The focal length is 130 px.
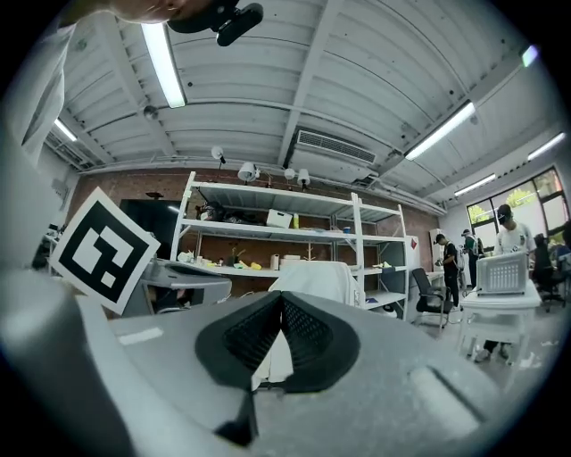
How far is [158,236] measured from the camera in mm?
1197

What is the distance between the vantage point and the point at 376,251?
214.1cm

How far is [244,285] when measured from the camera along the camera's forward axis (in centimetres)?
167.0

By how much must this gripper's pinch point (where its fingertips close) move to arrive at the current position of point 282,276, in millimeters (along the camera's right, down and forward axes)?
(7, 176, 492)

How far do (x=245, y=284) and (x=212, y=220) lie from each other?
0.95 meters

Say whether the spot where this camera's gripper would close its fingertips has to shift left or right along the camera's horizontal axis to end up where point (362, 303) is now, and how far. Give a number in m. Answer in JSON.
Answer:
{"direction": "right", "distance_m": 0.418}

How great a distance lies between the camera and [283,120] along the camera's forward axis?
149.7 cm

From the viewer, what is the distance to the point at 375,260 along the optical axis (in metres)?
2.10

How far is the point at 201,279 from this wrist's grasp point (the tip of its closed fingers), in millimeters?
93

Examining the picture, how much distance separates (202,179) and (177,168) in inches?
23.18

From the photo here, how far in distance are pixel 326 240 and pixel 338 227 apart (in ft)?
1.61

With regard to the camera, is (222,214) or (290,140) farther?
(290,140)

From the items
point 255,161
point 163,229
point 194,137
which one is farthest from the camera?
point 255,161

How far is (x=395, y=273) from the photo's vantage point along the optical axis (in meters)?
1.73

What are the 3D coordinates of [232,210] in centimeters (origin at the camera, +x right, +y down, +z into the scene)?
(-71.9, -23.5, 186.6)

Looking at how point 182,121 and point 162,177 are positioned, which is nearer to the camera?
point 182,121

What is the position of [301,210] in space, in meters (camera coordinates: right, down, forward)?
(0.270, -0.237, 1.927)

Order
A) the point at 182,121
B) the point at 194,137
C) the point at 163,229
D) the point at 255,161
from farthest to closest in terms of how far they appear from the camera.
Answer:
the point at 255,161, the point at 194,137, the point at 182,121, the point at 163,229

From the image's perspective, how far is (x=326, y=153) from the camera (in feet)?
5.71

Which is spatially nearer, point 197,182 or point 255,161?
point 197,182

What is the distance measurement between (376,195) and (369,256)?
134.1cm

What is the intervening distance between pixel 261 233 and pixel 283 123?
1480 mm

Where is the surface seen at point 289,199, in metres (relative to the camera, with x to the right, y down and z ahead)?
(0.084, -0.322, 1.579)

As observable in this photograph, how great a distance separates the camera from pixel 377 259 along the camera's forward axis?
6.833 feet

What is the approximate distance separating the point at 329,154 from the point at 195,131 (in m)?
2.04

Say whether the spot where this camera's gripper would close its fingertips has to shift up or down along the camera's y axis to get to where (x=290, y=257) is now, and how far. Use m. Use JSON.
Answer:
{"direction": "down", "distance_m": 0.257}

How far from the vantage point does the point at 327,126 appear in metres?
1.53
